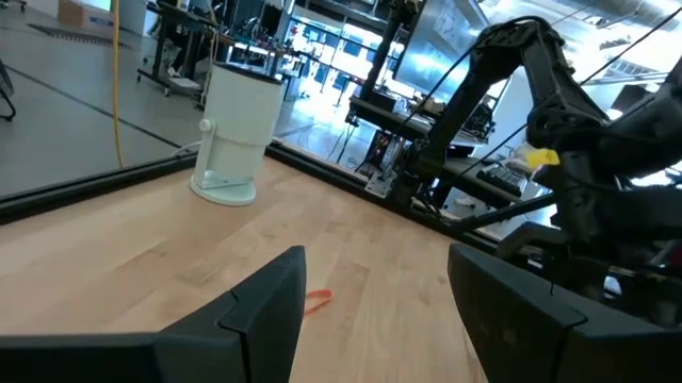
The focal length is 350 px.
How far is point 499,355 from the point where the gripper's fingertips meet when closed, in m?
0.044

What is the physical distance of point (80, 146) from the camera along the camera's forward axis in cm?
233.0

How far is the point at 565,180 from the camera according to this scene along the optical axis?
1.144ft

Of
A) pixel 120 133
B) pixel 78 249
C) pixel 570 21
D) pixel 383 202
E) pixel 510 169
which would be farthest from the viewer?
pixel 570 21

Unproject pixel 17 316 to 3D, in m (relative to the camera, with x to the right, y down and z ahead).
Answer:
(-0.247, 0.092, 0.259)

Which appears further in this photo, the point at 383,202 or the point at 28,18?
the point at 28,18

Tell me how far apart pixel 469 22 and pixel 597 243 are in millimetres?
1486

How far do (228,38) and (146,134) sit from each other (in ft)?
6.353

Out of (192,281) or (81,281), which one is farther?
(192,281)

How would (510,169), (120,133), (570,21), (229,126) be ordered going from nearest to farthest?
(229,126) < (510,169) < (120,133) < (570,21)

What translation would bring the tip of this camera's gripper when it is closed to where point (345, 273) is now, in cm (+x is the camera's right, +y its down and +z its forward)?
(-0.7, 9.0, 36.8)

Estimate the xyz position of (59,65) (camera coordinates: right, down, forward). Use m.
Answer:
(-3.003, -1.371, 3.601)

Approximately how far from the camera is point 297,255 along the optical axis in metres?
0.096

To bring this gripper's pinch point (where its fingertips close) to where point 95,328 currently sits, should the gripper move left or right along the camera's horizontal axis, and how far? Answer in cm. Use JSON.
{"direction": "left", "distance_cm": 20.9}

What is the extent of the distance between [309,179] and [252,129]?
11.61 inches

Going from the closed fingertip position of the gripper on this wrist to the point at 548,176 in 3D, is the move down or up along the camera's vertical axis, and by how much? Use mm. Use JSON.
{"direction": "up", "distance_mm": 40}

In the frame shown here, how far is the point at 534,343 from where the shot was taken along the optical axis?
66 millimetres

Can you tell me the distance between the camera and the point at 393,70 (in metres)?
1.274

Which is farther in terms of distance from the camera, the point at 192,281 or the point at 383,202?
the point at 383,202

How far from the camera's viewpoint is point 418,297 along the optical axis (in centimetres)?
49.2

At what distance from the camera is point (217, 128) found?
478mm

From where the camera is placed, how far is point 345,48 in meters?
4.516

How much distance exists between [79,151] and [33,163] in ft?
1.045

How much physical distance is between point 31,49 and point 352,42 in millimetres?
3602

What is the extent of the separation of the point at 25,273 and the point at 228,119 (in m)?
0.273

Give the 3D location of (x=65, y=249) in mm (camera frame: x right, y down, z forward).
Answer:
(-271, 53, 333)

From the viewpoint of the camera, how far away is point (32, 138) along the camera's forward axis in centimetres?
219.8
